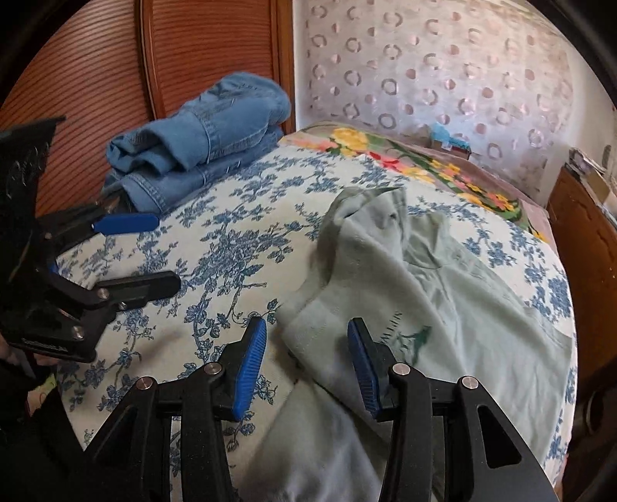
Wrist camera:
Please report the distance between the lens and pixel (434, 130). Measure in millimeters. Pixel (434, 130) sits 1404 millimeters from the camera.
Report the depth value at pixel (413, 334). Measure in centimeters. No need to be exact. From the viewpoint of this photo, pixel (413, 334) is 11 centimeters away.
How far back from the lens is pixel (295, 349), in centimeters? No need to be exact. Looking through the camera, pixel (295, 349) is about 11 centimeters away.
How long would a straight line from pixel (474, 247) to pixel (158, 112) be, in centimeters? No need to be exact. Measured point to point, pixel (474, 247) and pixel (158, 112) are 91 centimeters apart.
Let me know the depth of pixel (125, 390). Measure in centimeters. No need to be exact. Seen from the camera, pixel (125, 390) lies at a depth of 9 centimeters.
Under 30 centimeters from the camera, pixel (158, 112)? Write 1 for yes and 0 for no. 0
